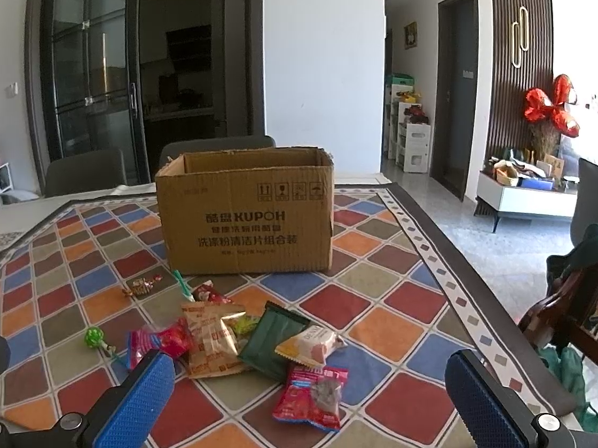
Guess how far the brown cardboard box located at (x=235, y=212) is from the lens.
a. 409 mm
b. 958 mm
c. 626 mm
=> a. 409 mm
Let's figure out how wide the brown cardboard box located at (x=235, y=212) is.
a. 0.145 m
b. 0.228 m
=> b. 0.228 m
